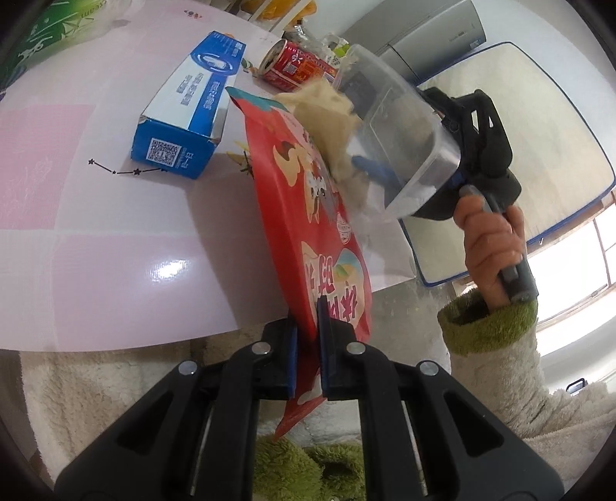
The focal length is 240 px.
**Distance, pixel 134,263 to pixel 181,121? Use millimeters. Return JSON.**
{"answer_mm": 75}

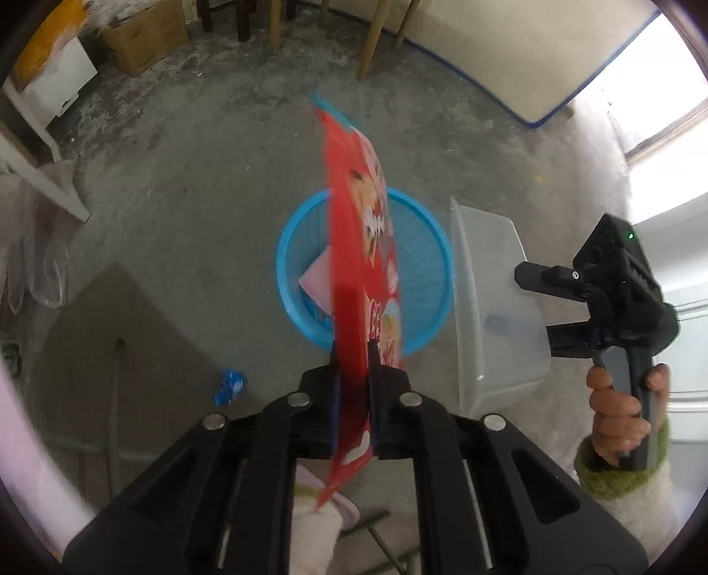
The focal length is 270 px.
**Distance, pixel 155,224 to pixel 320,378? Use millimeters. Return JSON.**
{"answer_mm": 648}

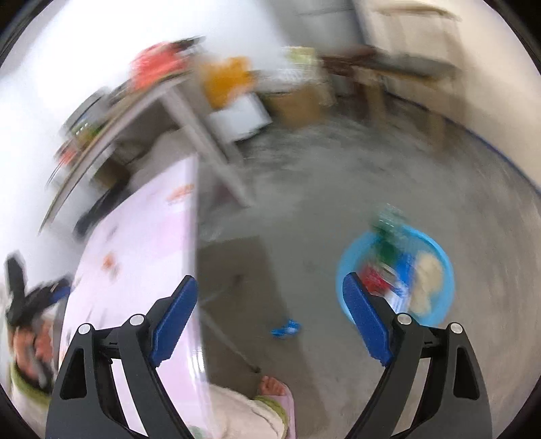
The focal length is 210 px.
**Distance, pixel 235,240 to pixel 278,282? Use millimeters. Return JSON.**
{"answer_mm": 315}

